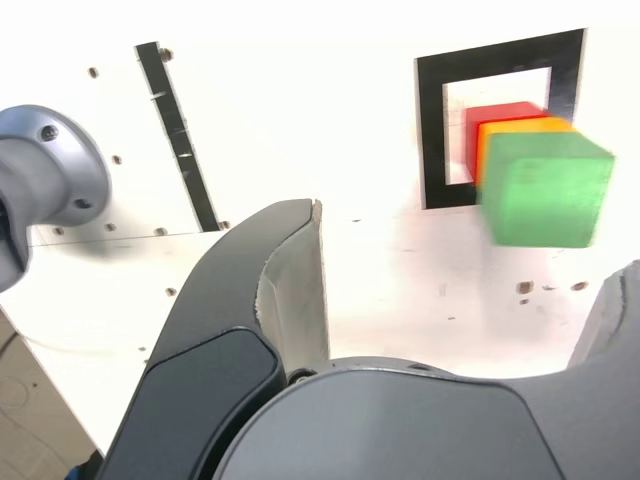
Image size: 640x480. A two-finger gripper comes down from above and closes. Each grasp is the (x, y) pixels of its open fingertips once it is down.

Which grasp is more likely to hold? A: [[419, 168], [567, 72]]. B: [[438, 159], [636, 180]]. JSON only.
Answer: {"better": "B", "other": "slips"}

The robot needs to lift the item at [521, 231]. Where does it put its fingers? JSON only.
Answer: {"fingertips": [[507, 253], [556, 90]]}

